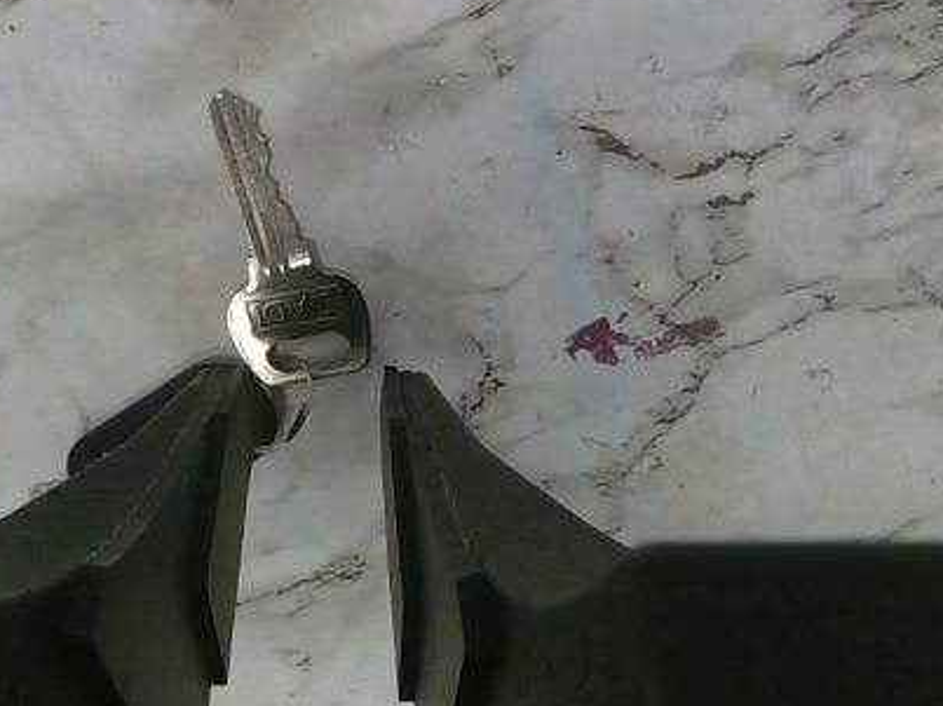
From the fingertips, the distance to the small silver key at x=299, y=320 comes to 14 mm.
